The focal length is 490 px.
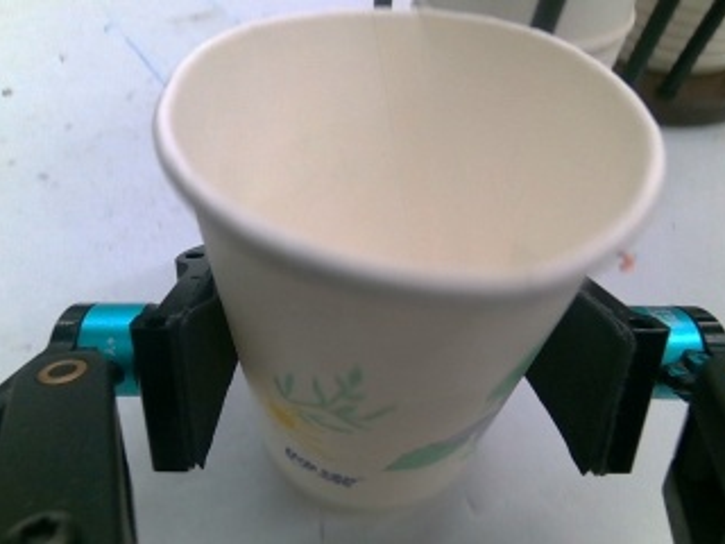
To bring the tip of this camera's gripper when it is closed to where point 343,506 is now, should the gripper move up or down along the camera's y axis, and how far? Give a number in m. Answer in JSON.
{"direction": "down", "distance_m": 0.042}

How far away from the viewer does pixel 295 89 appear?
8.5cm

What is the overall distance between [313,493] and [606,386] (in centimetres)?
6.5

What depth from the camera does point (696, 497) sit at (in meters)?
0.07

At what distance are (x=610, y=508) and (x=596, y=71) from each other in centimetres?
9.7

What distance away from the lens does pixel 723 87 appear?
22.0cm

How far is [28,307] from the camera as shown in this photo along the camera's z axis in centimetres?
13.9

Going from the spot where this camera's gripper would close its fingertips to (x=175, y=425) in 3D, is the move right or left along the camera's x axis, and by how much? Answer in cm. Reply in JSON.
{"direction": "left", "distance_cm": 3.1}

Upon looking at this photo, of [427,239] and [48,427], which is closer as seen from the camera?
[48,427]

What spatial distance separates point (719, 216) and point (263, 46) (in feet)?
0.59

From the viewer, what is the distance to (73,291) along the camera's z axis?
14.3 centimetres

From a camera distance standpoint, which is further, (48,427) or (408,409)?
(408,409)

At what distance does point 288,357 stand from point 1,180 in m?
0.17

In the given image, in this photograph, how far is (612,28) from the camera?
150mm

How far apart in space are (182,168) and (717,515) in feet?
0.27

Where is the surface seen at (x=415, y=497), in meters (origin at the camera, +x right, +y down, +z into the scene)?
(0.011, 0.046, 0.101)

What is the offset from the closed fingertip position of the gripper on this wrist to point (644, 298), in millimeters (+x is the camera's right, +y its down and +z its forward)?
(84, 1, 43)

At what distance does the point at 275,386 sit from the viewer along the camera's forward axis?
0.251ft

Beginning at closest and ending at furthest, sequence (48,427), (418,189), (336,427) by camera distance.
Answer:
(48,427) → (336,427) → (418,189)

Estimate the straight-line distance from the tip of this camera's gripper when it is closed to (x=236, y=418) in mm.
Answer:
46

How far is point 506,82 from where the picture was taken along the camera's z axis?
0.287 ft

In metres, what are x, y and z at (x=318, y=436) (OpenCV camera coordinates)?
(-0.007, 0.026, 0.078)

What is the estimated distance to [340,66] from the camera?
3.43 inches

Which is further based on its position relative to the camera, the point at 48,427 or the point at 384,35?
the point at 384,35

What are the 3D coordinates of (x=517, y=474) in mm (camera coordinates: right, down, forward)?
(37, 49, 120)

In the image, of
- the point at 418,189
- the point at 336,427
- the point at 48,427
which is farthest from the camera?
the point at 418,189
